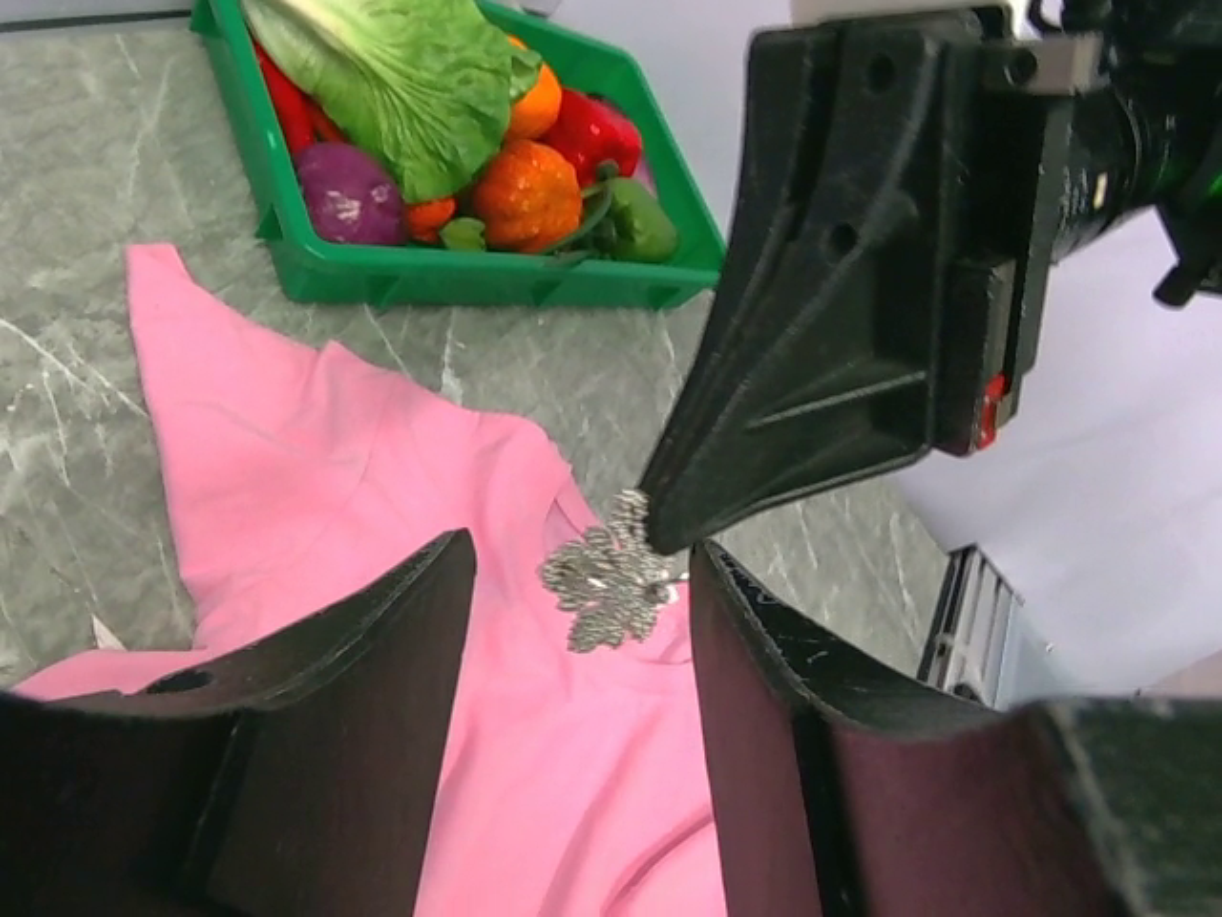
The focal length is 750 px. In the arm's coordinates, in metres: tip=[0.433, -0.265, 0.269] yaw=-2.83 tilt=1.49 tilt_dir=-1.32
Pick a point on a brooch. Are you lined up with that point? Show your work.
Brooch: at (611, 574)
Going straight down, the gripper lands at: (543, 576)
Error right in the picture ≈ 0.017 m
Error up in the picture ≈ 0.004 m
Picture right, in the arm's axes = (cos(yaw), sin(yaw)) = (cos(-2.83), sin(-2.83)) = (-0.952, -0.307)
Picture up, in the arm's axes = (-sin(yaw), cos(yaw)) = (0.307, -0.952)
Move = error right × picture right + error up × picture up = 0.017 × (-0.952, -0.307) + 0.004 × (0.307, -0.952) = (-0.015, -0.009) m
New position = tip + move = (0.433, -0.265) + (-0.015, -0.009) = (0.418, -0.274) m
Distance to move = √((-0.015)² + (-0.009)²) = 0.017 m
Lined up (within 0.02 m)? 0.017 < 0.02, so yes
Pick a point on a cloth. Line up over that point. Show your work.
Cloth: at (344, 497)
Going straight down, the gripper lands at: (543, 576)
Error right in the picture ≈ 0.001 m
Error up in the picture ≈ 0.125 m
Picture right, in the arm's axes = (cos(yaw), sin(yaw)) = (cos(-2.83), sin(-2.83)) = (-0.952, -0.307)
Picture up, in the arm's axes = (-sin(yaw), cos(yaw)) = (0.307, -0.952)
Move = error right × picture right + error up × picture up = 0.001 × (-0.952, -0.307) + 0.125 × (0.307, -0.952) = (0.037, -0.119) m
New position = tip + move = (0.433, -0.265) + (0.037, -0.119) = (0.470, -0.384) m
Distance to move = √(0.037² + (-0.119)²) = 0.125 m
Lined up already (within 0.02 m)? 0.125 ≥ 0.02, so no
